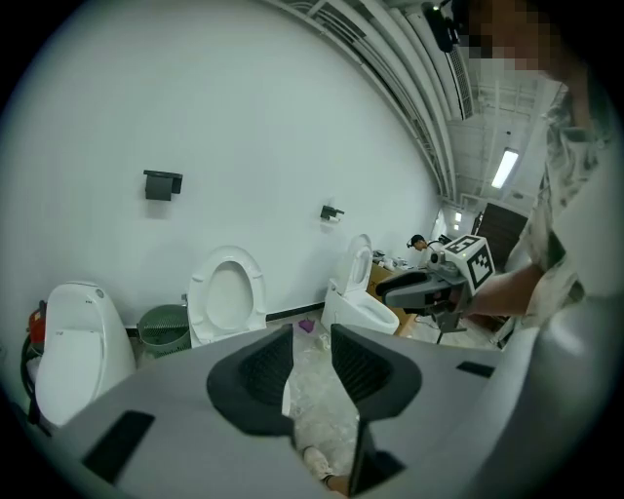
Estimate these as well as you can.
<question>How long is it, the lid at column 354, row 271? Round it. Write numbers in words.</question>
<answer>fifty-three centimetres</answer>
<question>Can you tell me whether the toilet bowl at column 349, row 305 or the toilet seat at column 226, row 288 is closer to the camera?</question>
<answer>the toilet seat</answer>
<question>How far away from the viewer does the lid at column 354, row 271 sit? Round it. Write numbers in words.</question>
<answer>one hundred twenty-eight centimetres</answer>
